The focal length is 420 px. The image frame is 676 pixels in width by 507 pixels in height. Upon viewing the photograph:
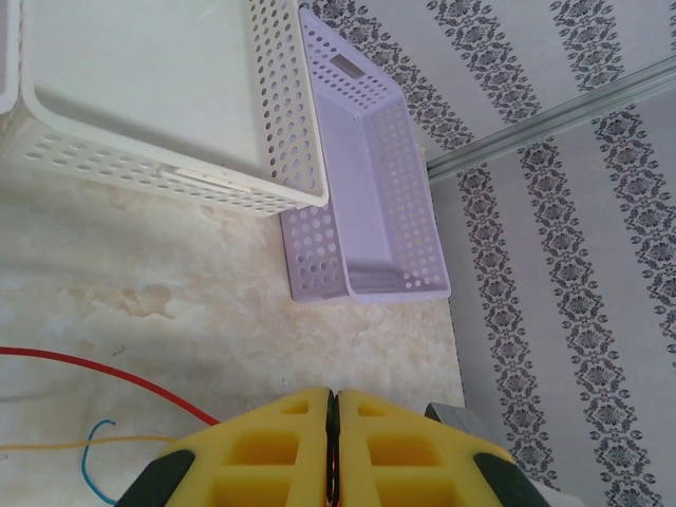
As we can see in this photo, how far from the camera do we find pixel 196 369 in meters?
0.338

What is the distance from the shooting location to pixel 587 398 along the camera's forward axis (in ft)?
2.214

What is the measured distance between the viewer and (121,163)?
28.3cm

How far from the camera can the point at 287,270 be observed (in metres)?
0.454

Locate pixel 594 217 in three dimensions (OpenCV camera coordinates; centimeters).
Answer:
(46.6, -7.1, 73.0)

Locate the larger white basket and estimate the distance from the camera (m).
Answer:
[275, 117], 0.454 m

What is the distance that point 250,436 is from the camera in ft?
0.230

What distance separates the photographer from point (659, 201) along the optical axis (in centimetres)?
67.3

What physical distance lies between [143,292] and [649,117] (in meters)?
0.839

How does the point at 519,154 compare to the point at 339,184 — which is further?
the point at 519,154

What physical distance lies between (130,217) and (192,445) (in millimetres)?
302

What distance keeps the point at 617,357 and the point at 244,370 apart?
615mm

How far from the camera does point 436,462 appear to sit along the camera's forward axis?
0.212 ft

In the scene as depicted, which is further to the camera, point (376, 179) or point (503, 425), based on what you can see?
point (503, 425)

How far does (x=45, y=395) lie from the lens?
252 millimetres

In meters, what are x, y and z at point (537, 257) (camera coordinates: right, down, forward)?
(0.387, 0.000, 0.776)

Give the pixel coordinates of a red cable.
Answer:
(106, 371)

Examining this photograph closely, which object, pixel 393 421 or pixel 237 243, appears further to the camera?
pixel 237 243

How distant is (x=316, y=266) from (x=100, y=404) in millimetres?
222
